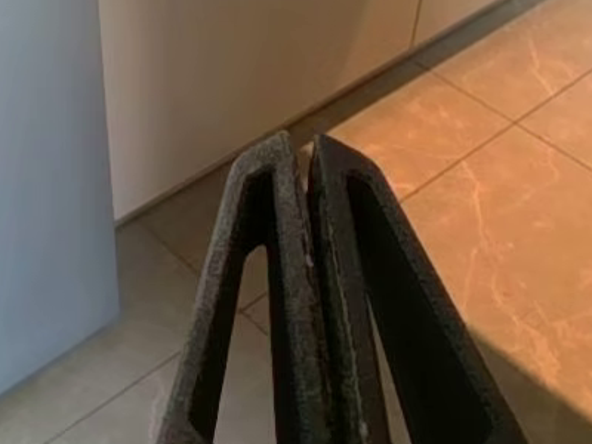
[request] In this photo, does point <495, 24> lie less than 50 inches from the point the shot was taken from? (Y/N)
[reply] N
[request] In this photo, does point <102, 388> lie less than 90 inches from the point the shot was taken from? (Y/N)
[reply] Y
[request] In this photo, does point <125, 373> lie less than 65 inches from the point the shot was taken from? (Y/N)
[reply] Y
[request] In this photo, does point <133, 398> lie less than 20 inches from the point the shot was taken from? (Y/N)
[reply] N
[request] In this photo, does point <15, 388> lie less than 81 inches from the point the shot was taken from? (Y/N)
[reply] Y
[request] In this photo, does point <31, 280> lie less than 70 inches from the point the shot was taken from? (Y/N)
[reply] Y
